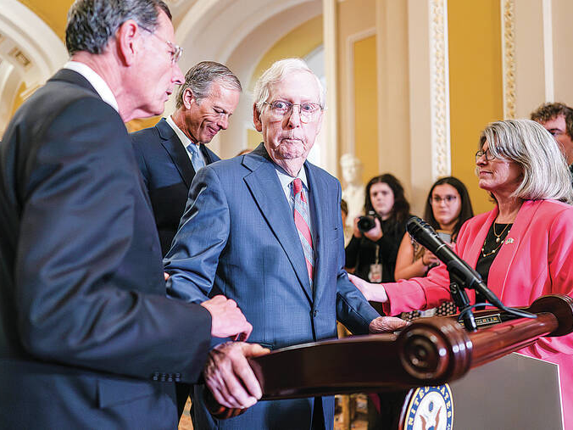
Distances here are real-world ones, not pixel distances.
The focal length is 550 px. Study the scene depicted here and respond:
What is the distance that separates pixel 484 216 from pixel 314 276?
3.17 feet

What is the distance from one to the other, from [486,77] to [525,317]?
3.28m

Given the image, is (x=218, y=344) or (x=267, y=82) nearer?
(x=218, y=344)

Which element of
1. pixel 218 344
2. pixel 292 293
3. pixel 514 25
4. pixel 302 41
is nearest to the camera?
pixel 218 344

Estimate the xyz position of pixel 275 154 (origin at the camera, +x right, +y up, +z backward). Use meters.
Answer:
(-0.03, 0.18, -1.66)

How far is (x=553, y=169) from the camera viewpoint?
6.33ft

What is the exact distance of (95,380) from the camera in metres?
0.95

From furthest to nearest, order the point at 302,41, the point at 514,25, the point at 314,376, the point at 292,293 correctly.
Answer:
1. the point at 302,41
2. the point at 514,25
3. the point at 292,293
4. the point at 314,376

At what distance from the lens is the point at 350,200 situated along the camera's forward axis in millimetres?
5655

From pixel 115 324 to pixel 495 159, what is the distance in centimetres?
158

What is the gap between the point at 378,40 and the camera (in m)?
4.94

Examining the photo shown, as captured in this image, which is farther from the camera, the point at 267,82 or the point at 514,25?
the point at 514,25

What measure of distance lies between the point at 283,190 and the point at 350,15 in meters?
5.38

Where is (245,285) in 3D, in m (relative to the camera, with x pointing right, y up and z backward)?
(-0.11, -0.19, -1.50)

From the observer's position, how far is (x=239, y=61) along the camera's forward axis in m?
9.26

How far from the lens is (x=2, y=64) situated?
539 inches

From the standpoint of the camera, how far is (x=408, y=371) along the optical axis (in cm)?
84

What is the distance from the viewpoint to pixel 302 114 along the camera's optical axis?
165cm

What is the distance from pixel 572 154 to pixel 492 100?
4.27ft

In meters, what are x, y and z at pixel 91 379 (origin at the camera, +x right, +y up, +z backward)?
(-0.34, -0.28, -0.95)

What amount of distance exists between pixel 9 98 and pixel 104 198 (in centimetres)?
1571

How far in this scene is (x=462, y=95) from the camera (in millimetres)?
4236

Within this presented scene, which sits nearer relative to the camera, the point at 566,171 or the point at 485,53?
the point at 566,171
